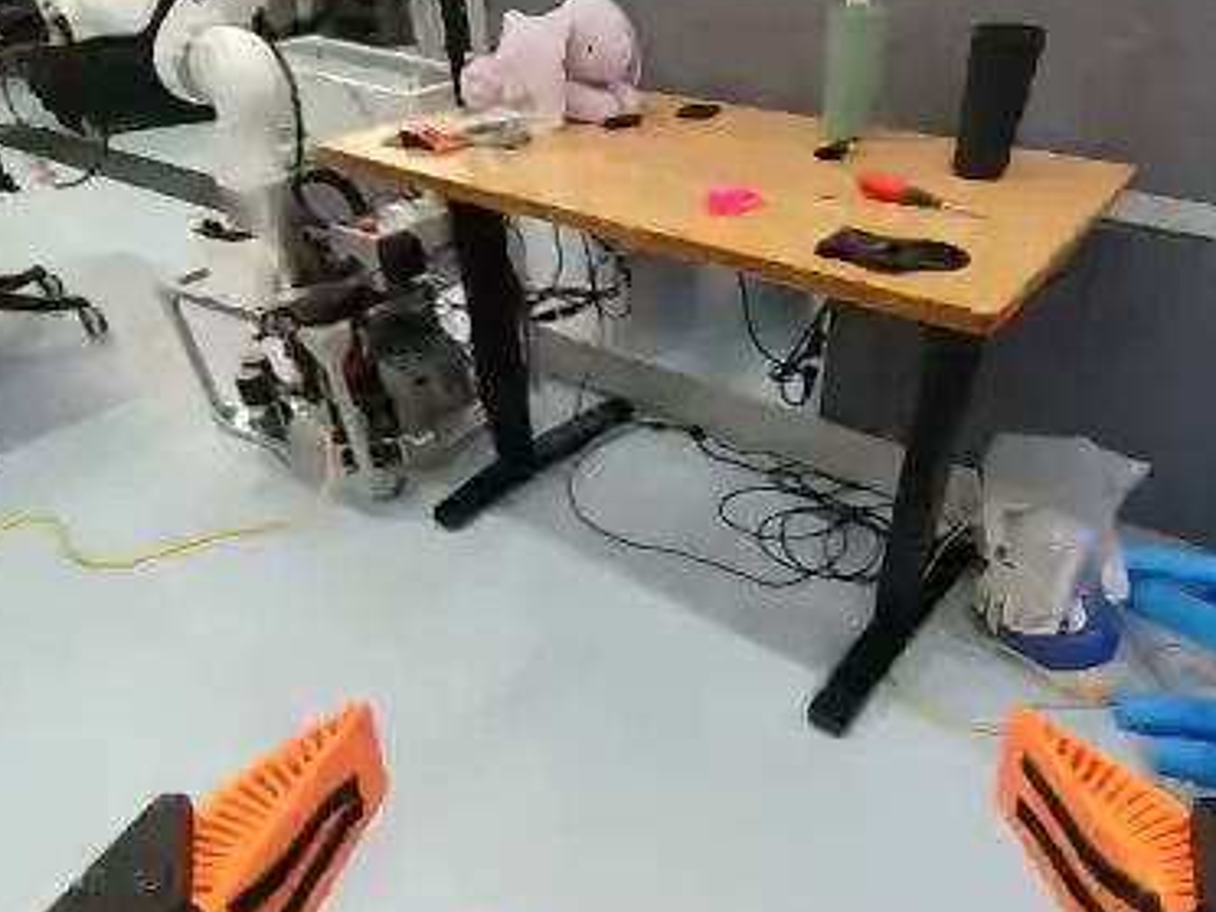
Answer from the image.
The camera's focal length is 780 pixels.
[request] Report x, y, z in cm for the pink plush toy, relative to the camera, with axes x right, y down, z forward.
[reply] (-17.5, -71.7, 112.0)
